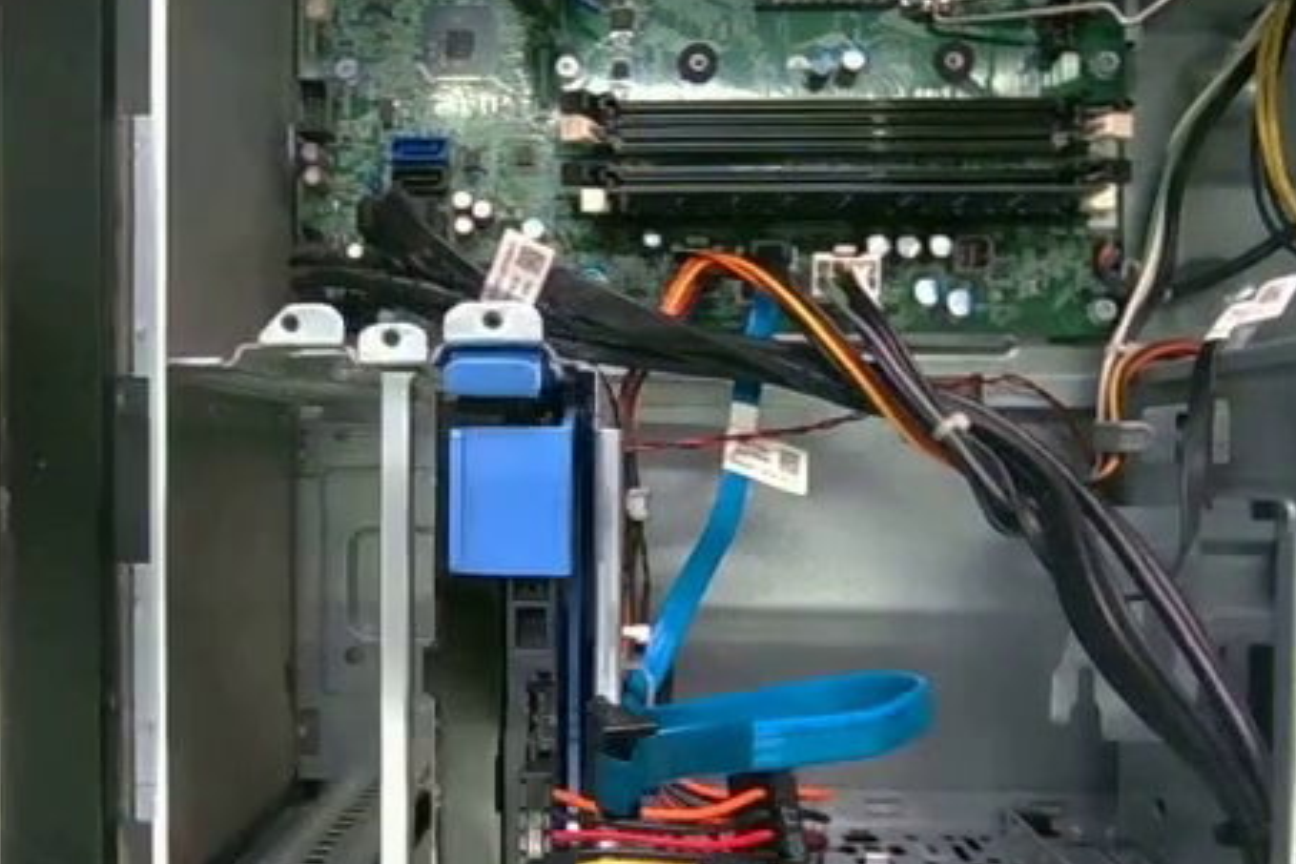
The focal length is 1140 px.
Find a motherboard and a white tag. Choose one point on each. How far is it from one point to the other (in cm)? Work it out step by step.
Motherboard: at (636, 21), depth ≈ 33.9 cm
White tag: at (522, 264), depth ≈ 26.9 cm
Gap in the image plane ≈ 9.2 cm
Depth gap = 33.9 - 26.9 = 7.0 cm
Total distance = √(gap in the image plane² + depth gap²) = √(9.2² + 7.0²) = 11.6 cm
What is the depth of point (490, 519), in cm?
20.1
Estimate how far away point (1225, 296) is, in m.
0.338
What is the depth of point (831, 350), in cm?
28.5
